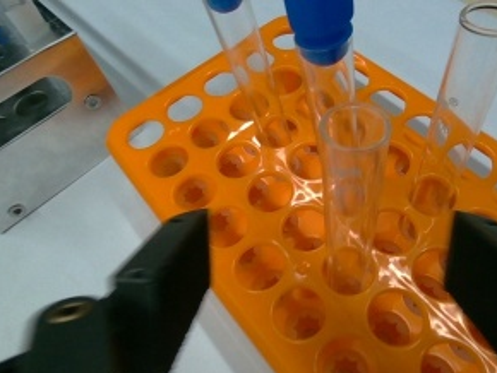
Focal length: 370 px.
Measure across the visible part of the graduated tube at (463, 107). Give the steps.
Actual size ≈ 1.5 cm
Endpoints: (437, 97), (485, 116)
Apparent size = √((485 − 437)² + (116 − 97)²) = 52 px
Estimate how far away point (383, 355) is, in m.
0.117
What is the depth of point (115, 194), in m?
0.220
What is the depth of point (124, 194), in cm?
21.9
